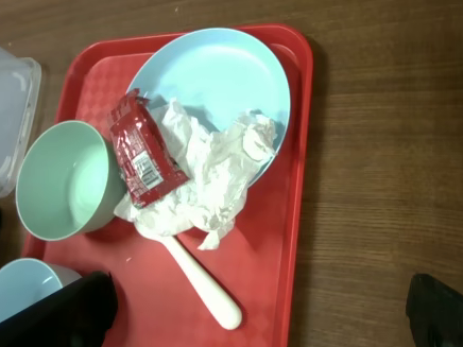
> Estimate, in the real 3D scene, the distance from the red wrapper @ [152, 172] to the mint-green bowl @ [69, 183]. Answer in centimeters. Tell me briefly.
Best guess: 13.9 centimeters.
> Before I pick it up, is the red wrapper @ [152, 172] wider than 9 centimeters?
no
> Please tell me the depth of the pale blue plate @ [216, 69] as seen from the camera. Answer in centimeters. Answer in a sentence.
The pale blue plate @ [216, 69] sits about 35.7 centimeters away.
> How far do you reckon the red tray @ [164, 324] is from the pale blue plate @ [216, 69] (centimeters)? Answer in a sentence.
It's about 25.2 centimeters.
